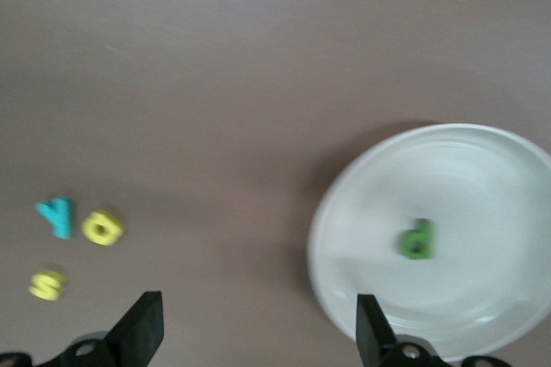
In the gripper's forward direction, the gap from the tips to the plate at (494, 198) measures 4.3 in.
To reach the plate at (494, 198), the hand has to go right.
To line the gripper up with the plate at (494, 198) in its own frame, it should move 6.9 in right and 1.1 in up.
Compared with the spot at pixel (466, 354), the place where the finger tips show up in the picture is higher.
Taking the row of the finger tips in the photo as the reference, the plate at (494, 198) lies above it.
